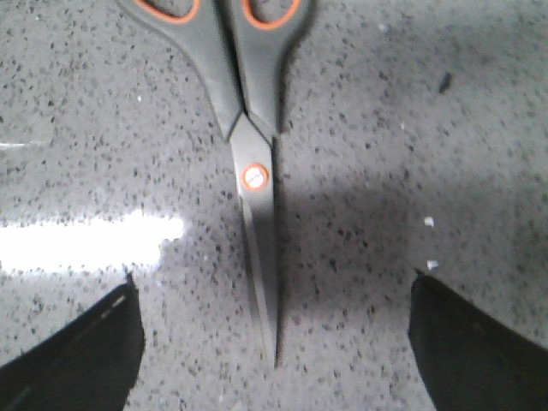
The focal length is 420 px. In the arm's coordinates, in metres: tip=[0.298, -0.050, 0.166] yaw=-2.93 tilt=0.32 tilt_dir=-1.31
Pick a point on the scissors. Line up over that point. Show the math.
Scissors: pixel (244, 92)
Where the gripper would land: (280, 271)
Offset right in the picture ≈ -0.011 m
Offset up in the picture ≈ 0.071 m
Picture right, in the arm's axes = (cos(yaw), sin(yaw)) = (cos(-2.93), sin(-2.93)) = (-0.978, -0.210)
Picture up, in the arm's axes = (-sin(yaw), cos(yaw)) = (0.210, -0.978)
Move = offset right × picture right + offset up × picture up = -0.011 × (-0.978, -0.210) + 0.071 × (0.210, -0.978) = (0.026, -0.067) m
New position = tip + move = (0.298, -0.050) + (0.026, -0.067) = (0.324, -0.117) m
Length of the move = √(0.026² + (-0.067)²) = 0.072 m
Lined up before moving (within 0.02 m)? 0.072 ≥ 0.02, so no
